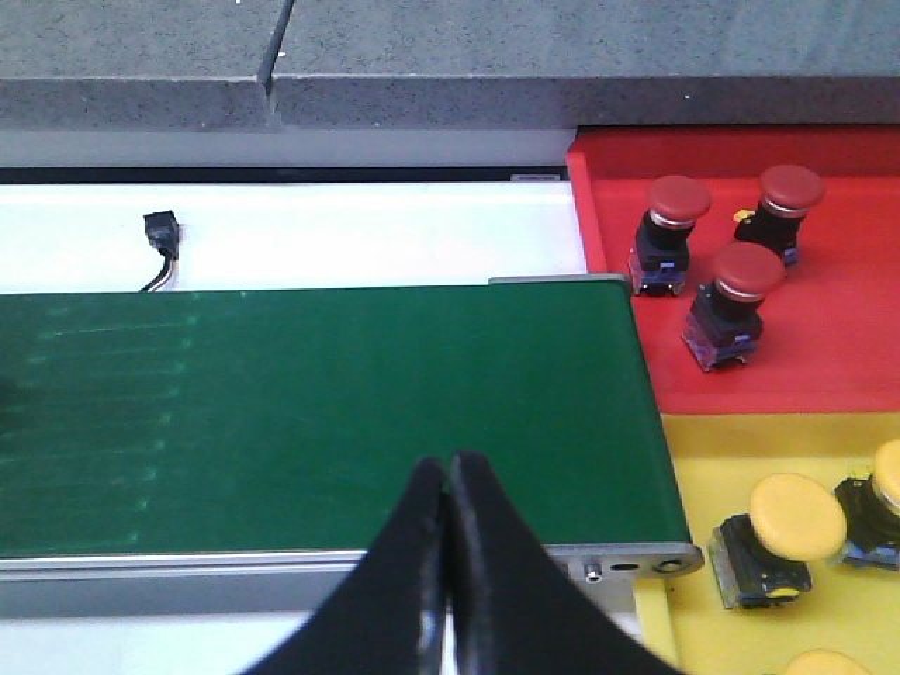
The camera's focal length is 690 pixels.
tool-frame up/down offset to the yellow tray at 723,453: Down 0.132 m.
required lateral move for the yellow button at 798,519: Right.
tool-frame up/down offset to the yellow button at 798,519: Down 0.105 m.
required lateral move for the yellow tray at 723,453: Right.
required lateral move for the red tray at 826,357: Right.
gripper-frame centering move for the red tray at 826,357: Right 0.228 m and down 0.100 m.
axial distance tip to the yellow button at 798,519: 0.141 m.
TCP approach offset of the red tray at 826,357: 0.297 m.
